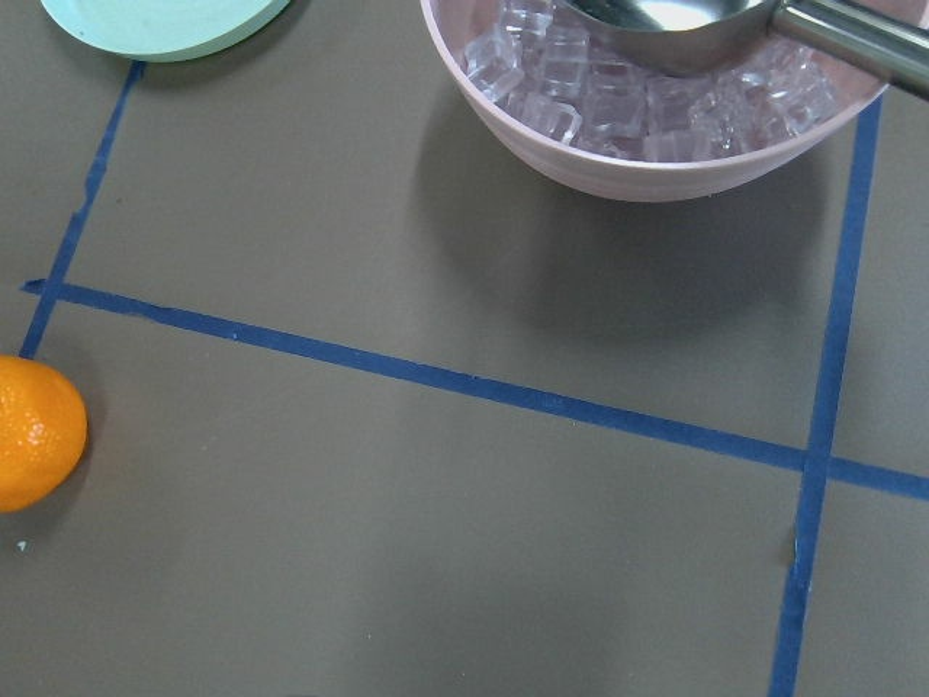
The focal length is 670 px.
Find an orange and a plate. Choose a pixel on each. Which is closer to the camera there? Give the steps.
Orange: pixel (44, 414), depth ≈ 31.8 cm
Plate: pixel (142, 29), depth ≈ 39.6 cm
Comparison: 31.8 < 39.6
Answer: orange
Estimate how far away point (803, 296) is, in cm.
31.9
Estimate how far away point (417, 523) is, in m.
0.319
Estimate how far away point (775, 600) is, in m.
0.293
